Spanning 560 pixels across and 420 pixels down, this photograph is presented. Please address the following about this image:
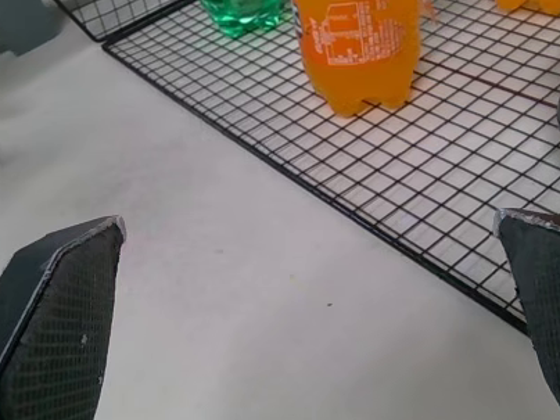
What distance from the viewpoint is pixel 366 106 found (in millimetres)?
293

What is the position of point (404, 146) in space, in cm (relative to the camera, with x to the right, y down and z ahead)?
(6.1, -3.2, 27.4)

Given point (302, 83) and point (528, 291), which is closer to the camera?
point (528, 291)

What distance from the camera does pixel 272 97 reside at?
0.33m

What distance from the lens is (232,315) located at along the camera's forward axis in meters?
0.22

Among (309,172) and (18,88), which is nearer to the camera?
(309,172)

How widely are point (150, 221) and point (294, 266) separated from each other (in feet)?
0.27

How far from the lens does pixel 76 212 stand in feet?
0.94

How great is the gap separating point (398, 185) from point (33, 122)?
0.830 feet

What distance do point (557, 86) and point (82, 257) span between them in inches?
10.79

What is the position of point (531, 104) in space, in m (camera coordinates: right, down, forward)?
(0.126, -0.053, 0.277)

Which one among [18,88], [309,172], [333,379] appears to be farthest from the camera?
[18,88]

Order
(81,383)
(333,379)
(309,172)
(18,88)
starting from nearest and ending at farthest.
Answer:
(81,383) → (333,379) → (309,172) → (18,88)

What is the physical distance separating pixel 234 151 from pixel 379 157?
0.08 m

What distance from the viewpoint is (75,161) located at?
32.1 centimetres

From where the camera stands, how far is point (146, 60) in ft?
1.31

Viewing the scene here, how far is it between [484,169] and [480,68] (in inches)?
3.34

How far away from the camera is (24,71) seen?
42.6cm

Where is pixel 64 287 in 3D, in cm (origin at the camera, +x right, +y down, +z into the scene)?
(-2.9, 1.1, 7.3)

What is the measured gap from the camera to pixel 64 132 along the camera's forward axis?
34.8 centimetres

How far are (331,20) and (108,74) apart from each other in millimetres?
205

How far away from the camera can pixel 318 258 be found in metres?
0.23

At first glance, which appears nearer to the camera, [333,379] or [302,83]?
[333,379]
